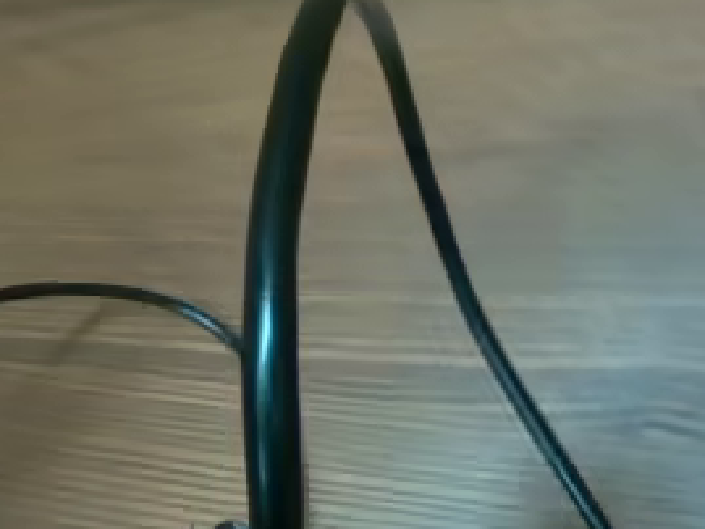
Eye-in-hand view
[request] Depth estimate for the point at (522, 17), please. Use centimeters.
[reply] Looks like 33.2 centimeters.
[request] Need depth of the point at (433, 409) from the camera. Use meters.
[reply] 0.297 meters, roughly.
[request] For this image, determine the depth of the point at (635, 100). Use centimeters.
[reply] It's roughly 30.9 centimeters from the lens.
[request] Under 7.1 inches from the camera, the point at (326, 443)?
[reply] no
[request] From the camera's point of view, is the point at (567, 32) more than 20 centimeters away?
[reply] yes
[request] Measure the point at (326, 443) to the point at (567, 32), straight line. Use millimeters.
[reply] About 178 millimeters.
